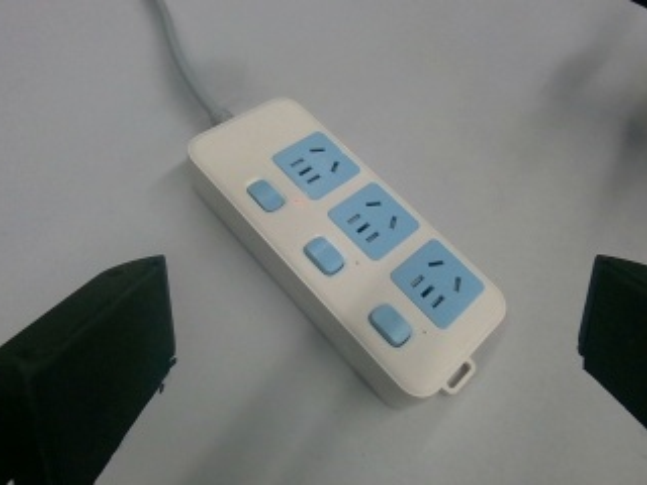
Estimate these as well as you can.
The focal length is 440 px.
For the surface at x=176, y=27 versus the surface at x=122, y=136, the deeper object is the surface at x=176, y=27.
Along the camera's viewing axis, the surface at x=298, y=320 is 20.9 centimeters out.
In this image, the depth of the surface at x=561, y=239 is roughly 25.9 centimeters.
From the viewpoint of this photo, the surface at x=536, y=328 is 22.5 centimeters away.
